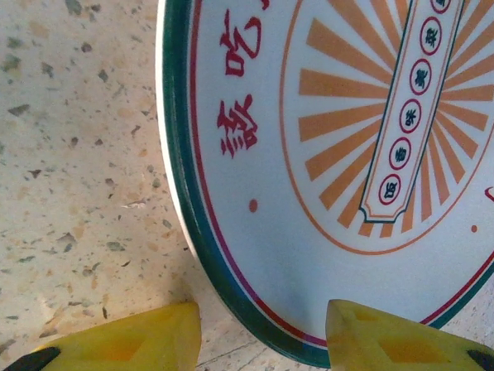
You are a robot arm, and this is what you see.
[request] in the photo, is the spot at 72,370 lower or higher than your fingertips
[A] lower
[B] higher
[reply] A
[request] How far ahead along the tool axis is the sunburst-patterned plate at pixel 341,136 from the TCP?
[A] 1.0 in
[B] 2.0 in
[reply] A
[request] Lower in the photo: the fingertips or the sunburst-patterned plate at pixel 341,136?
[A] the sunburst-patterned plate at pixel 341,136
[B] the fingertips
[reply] B
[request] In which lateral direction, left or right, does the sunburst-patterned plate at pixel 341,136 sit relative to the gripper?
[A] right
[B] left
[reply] A
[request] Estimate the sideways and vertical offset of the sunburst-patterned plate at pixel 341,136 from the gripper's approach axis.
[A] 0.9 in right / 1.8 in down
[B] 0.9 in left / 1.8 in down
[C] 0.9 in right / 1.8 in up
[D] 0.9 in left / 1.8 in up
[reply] C
